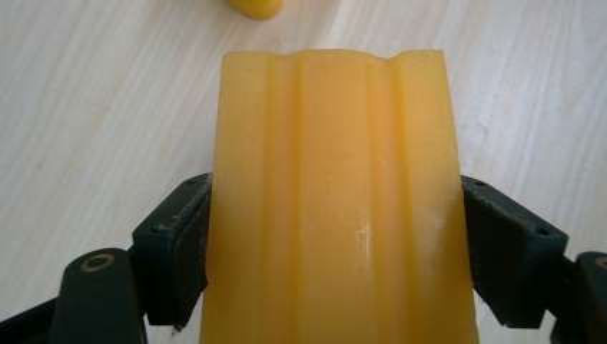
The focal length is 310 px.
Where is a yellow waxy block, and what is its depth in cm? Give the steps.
Location: (338, 268)
Endpoints: (212, 197), (461, 197)
Span in the image = 461 - 212 = 249 px
Real span ~ 6.5 cm
Depth = focal length * real span / span in the image = 310 * 6.5 / 249 = 8.1 cm
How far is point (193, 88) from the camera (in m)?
0.188
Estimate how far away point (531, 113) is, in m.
0.167
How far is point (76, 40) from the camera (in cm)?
20.2
